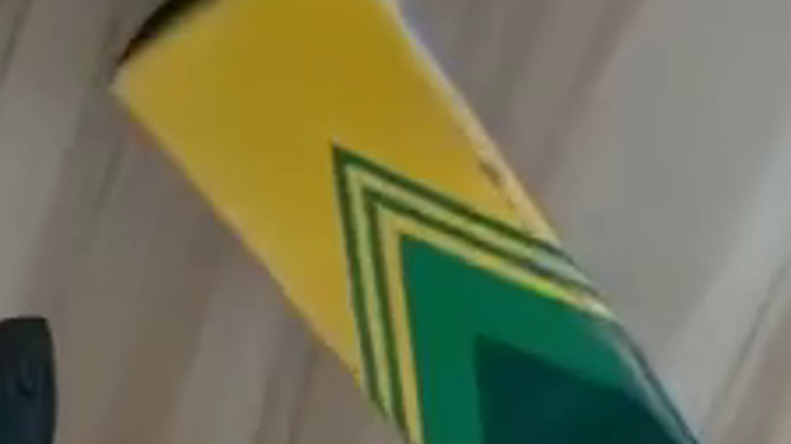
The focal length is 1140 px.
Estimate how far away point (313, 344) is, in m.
0.221
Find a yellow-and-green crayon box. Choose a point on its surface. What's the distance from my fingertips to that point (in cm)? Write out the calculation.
Where the fingertips would meet: at (480, 361), depth ≈ 10.9 cm
Yellow-and-green crayon box: at (288, 89), depth ≈ 11.9 cm
Forward = object depth − fingertip depth = 11.9 − 10.9 = 1.0 cm
Right of the fingertips ≈ -1.9 cm
Down from the fingertips ≈ -2.7 cm
Straight-line distance = √(forward² + right² + down²) = √(1.0² + (-1.9)² + (-2.7)²) = 3.4 cm
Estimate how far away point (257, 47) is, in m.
0.118
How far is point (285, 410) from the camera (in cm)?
22.6
